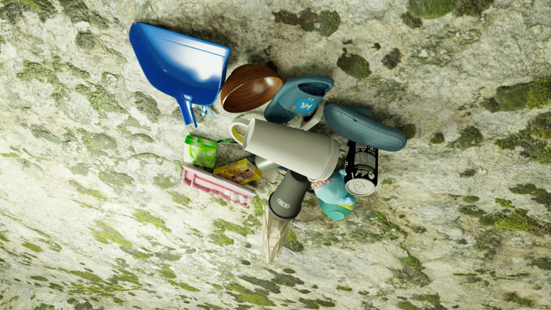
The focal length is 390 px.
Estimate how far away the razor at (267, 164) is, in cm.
116.7
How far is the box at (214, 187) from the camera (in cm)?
121.2
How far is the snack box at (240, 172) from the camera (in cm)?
121.7
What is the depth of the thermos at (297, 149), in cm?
98.9
